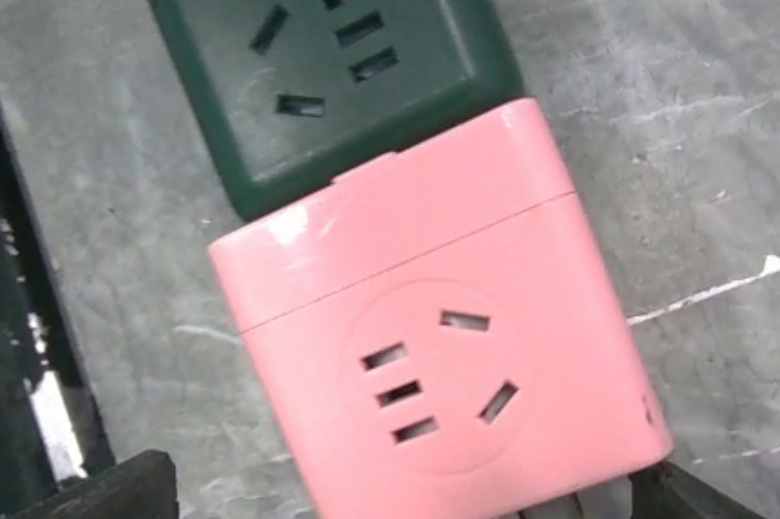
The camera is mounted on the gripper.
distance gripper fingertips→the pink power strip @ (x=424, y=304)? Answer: 4 centimetres
